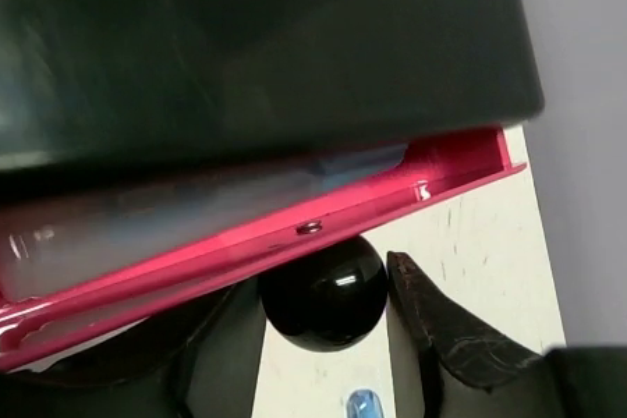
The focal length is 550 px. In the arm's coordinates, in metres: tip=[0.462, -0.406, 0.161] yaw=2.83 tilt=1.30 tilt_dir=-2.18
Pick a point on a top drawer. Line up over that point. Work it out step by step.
Top drawer: pixel (244, 259)
Where the gripper would land: (325, 263)
Error right in the image: about -0.028 m
Error up in the image: about -0.004 m
Image right, in the arm's axes = (cos(yaw), sin(yaw)) = (cos(2.83), sin(2.83)) = (-0.952, 0.307)
Image up, in the arm's axes = (-sin(yaw), cos(yaw)) = (-0.307, -0.952)
Move = error right * image right + error up * image up = -0.028 * (-0.952, 0.307) + (-0.004) * (-0.307, -0.952) = (0.028, -0.005) m
New position = tip + move = (0.462, -0.406) + (0.028, -0.005) = (0.490, -0.411) m
Length of the move = sqrt(0.028^2 + (-0.005)^2) = 0.028 m
Lined up already (within 0.02 m)? 0.028 >= 0.02, so no
